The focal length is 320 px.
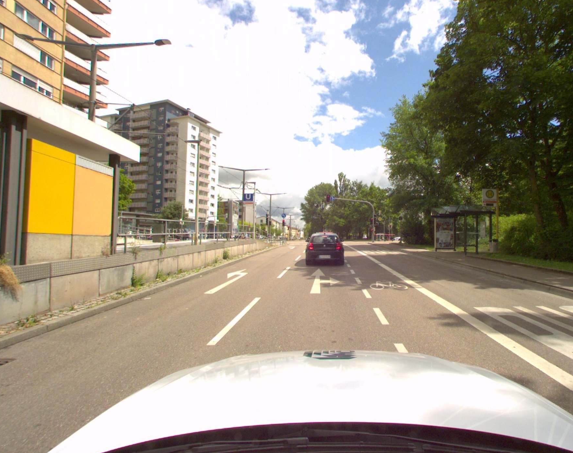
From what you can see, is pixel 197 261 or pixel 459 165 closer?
pixel 197 261

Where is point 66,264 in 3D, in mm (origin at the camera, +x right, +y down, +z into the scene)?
(-4058, 707, 6485)

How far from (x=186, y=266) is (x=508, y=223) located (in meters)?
24.1

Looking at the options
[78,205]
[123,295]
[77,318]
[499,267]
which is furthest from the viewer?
[499,267]

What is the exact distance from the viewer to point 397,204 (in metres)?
25.6

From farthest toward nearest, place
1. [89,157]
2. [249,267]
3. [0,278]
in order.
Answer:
[249,267] → [89,157] → [0,278]

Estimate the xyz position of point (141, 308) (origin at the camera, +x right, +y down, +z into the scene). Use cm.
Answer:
(-287, 164, 680)

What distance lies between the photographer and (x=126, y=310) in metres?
6.53

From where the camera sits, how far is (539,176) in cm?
1622

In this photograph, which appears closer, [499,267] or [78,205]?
[78,205]

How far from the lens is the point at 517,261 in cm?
1132

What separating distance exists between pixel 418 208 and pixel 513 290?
59.7ft

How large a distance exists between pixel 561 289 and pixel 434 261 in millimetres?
7677

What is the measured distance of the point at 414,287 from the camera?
7945 mm

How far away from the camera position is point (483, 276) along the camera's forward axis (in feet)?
30.9

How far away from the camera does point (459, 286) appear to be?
7.95 m

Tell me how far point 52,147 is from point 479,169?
20846 mm

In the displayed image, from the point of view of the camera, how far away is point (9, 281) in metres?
5.41

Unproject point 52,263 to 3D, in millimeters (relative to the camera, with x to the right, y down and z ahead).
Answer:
(-4090, 653, 6182)

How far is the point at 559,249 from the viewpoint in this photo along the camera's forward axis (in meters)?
12.4

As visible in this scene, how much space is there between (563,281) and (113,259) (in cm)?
1096

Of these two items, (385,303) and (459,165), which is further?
(459,165)

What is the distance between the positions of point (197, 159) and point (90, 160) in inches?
227
